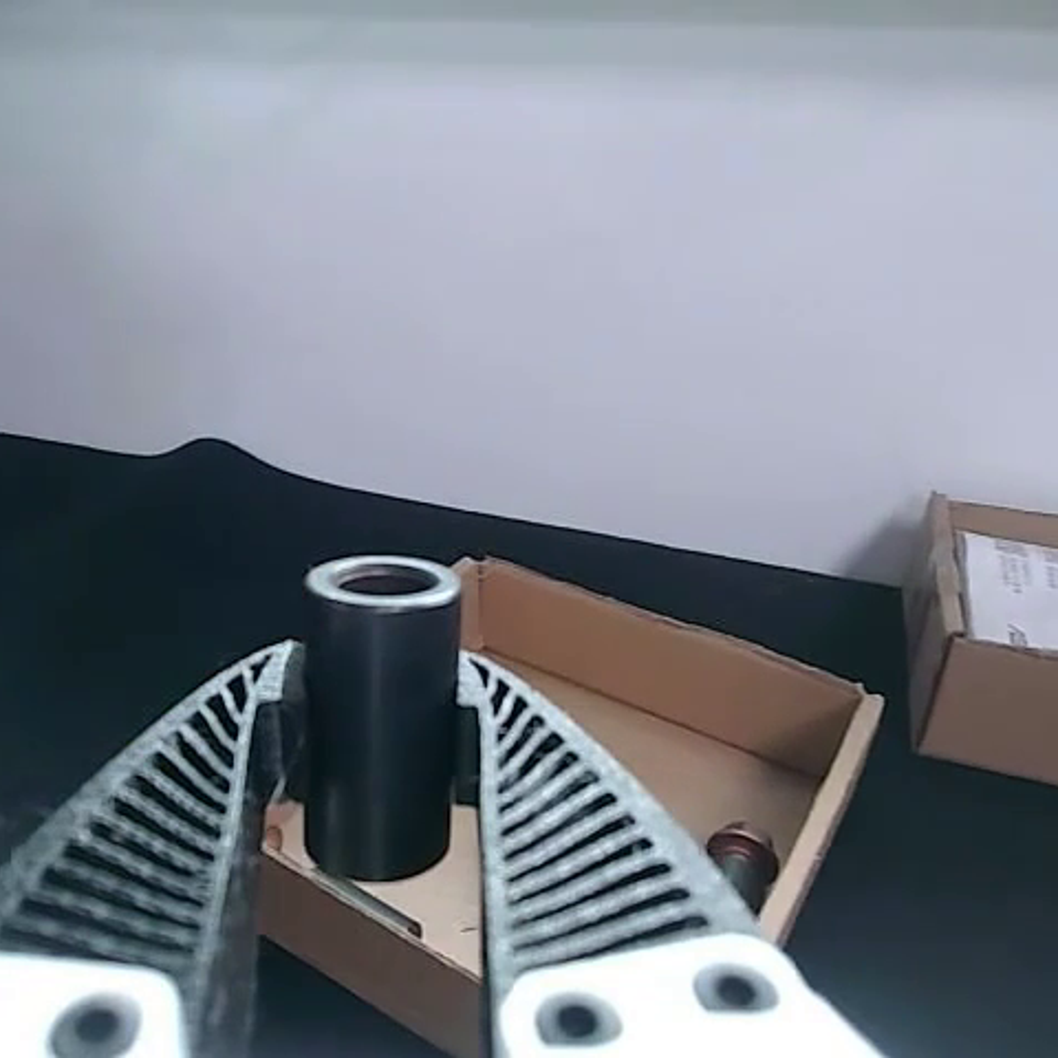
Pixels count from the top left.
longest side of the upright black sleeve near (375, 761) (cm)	4.1
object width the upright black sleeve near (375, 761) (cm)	1.9
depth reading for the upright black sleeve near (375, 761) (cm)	12.0
